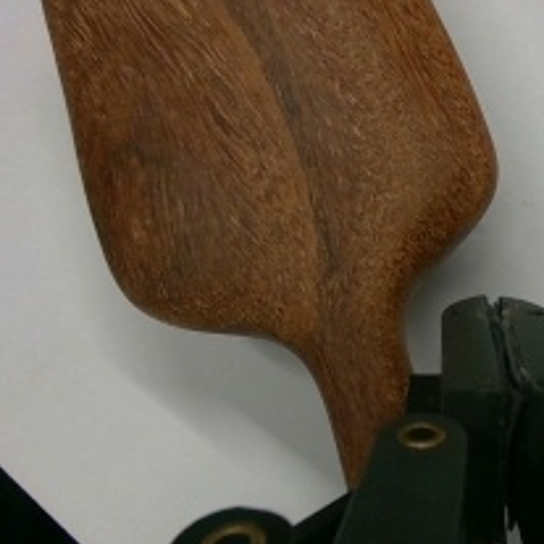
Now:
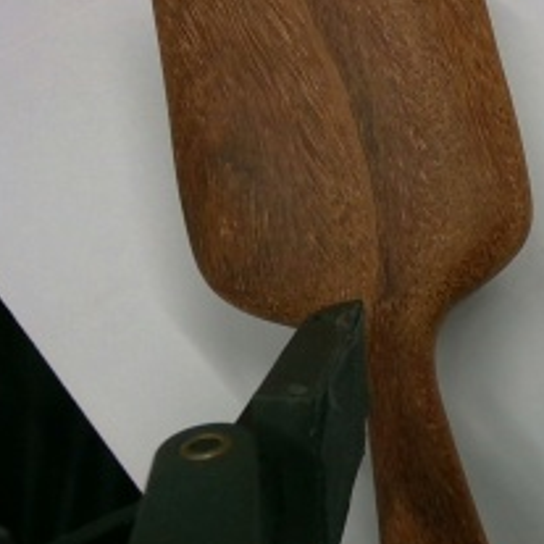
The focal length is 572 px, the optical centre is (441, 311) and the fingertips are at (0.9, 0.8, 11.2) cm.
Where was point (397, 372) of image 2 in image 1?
[358, 363]
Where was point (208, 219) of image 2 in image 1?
[120, 224]
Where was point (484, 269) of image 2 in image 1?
[448, 228]
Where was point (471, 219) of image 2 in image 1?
[422, 172]
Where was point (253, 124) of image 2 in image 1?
[157, 110]
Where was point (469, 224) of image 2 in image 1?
[419, 178]
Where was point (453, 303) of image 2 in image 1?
[417, 272]
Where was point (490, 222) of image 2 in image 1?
[445, 172]
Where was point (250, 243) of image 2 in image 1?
[167, 240]
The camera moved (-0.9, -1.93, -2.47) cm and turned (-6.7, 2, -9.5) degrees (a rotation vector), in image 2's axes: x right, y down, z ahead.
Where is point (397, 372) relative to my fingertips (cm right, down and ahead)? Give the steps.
Same point in image 1: (358, 363)
Lens distortion: small
Without the rotation = (358, 363) rotated by (6.7, -2, 9.5) degrees = (336, 280)
Shift in y = 280 - 372 = -92 px
Pixels from centre = 280 - 311 = -31 px
Depth = (focal length × move down - pixels from centre × move ahead) / shift = (572 × (-1.93) - (-31) × (-2.47)) / (-92) = (-1103.96 - 76.57) / (-92) = -1180.53 / (-92) = 12.8 cm
Right of the camera = (x - centre x) × depth / focal length = (397 - 441) × 12.8 / 572 = -1.0 cm
Down from the camera = (y - centre y) × depth / focal length = (372 - 311) × 12.8 / 572 = 1.4 cm
Offset = (right, down, depth) - fingertips = (-1.0, 1.4, 12.8) - (0.9, 0.8, 11.2) = (-1.9, 0.6, 1.6) cm
Between the fingers? maybe
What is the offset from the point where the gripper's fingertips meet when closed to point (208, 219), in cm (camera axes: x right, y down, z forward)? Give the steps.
Same point in image 1: (120, 224)
Lens distortion: small
Without the rotation = (120, 224) rotated by (6.7, -2, 9.5) degrees = (108, 95)
Shift in y = 95 - 219 = -124 px
Pixels from centre = 95 - 311 = -216 px
Depth = (focal length × move down - pixels from centre × move ahead) / shift = (572 × (-1.93) - (-216) × (-2.47)) / (-124) = (-1103.96 - 533.52) / (-124) = -1637.48 / (-124) = 13.2 cm
Right of the camera = (x - centre x) × depth / focal length = (208 - 441) × 13.2 / 572 = -5.4 cm
Down from the camera = (y - centre y) × depth / focal length = (219 - 311) × 13.2 / 572 = -2.1 cm
Offset = (right, down, depth) - fingertips = (-5.4, -2.1, 13.2) - (0.9, 0.8, 11.2) = (-6.3, -2.9, 2.0) cm
Between the fingers? no
